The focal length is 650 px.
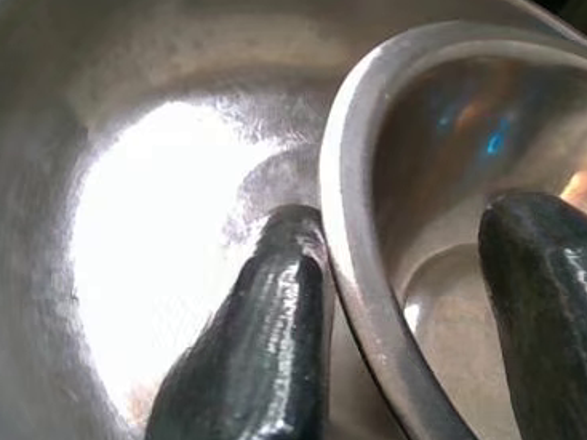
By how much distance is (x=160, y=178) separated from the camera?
0.143 m

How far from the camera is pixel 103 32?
0.140 metres

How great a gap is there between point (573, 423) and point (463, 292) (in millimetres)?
82

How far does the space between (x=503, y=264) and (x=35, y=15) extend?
0.318ft

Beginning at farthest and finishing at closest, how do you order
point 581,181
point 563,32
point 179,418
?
point 563,32, point 581,181, point 179,418

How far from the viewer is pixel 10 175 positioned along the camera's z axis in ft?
0.376

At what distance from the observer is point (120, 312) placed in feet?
0.389

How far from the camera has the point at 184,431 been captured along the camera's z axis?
0.061 metres

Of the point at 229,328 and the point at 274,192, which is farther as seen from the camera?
the point at 274,192

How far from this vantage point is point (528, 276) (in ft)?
0.254

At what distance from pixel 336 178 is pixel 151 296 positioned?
48 millimetres

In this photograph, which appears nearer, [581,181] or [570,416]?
[570,416]

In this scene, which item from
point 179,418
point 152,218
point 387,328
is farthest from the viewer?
point 152,218

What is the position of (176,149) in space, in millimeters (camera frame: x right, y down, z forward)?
(-27, -17, 149)

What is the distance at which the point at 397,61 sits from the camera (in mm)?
122

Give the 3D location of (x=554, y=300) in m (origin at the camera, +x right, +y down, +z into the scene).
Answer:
(0.029, 0.009, 0.070)

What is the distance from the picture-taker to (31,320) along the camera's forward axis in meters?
0.105

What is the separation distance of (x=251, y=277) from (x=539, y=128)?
106 millimetres

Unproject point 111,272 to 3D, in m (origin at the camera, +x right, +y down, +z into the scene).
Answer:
(-0.035, 0.010, 0.123)

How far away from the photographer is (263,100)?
169 mm

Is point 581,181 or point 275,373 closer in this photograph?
point 275,373

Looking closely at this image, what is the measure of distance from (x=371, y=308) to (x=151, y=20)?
0.097 meters

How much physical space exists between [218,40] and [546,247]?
0.113m
